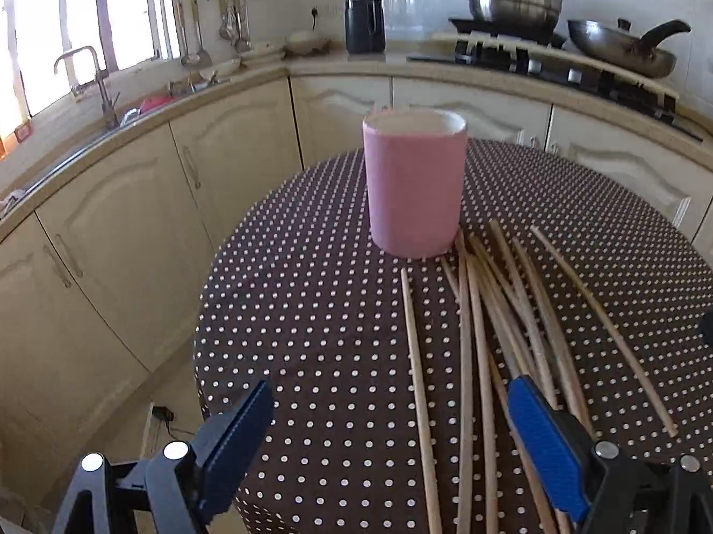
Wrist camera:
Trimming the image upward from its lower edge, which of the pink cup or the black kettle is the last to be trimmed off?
The black kettle.
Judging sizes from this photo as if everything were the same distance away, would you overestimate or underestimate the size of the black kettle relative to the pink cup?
Underestimate.
